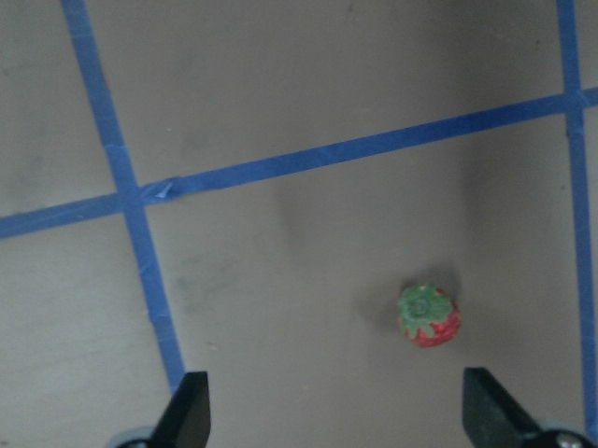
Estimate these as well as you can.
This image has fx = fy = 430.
Straight-line range from the fingertips to the strawberry: 3.0 inches.
